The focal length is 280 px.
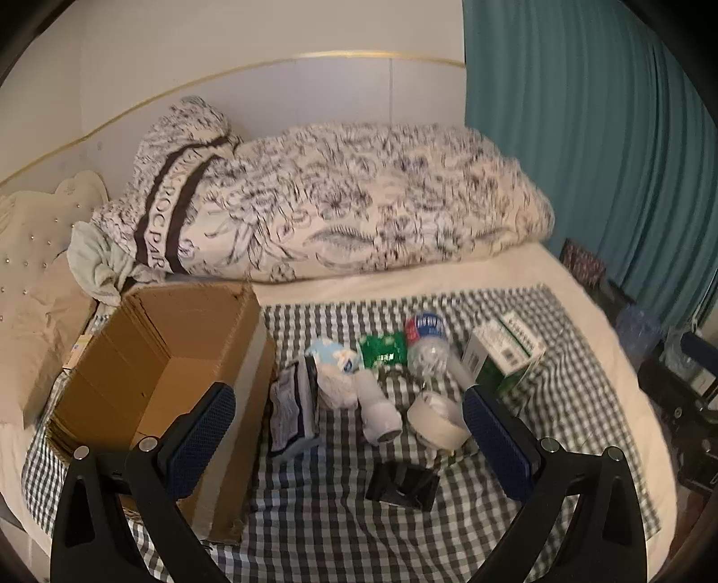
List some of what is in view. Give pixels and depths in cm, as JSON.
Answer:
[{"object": "black binder clip", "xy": [402, 487], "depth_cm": 23.6}, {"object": "dark packet", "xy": [292, 408], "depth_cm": 29.3}, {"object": "green-and-white carton", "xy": [505, 354], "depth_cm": 29.0}, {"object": "checked cloth", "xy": [359, 529], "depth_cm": 22.8}, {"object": "white soft toy", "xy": [339, 386], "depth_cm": 31.8}, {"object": "tape roll", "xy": [438, 419], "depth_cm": 26.2}]

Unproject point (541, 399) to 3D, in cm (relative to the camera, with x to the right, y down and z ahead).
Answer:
(28.1, 13.4, 31.4)

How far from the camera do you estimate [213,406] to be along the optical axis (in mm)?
86

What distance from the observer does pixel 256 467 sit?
284 mm

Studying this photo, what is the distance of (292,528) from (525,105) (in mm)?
1656

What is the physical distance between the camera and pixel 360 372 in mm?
357

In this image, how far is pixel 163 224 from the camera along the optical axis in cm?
46.2

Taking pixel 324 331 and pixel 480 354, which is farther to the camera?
pixel 324 331

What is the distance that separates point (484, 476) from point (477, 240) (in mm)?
483

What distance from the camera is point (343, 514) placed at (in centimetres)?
24.2

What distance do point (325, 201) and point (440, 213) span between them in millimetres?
242

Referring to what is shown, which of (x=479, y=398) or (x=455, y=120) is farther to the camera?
(x=455, y=120)

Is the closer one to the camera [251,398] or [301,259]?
[251,398]

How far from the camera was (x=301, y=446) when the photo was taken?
27.2cm

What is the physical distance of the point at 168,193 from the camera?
0.457 meters

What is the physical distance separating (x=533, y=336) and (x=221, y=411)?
354mm

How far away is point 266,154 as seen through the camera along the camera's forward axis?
62.0 cm

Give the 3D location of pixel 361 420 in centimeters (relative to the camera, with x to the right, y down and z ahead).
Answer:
(1.7, 14.5, 33.7)
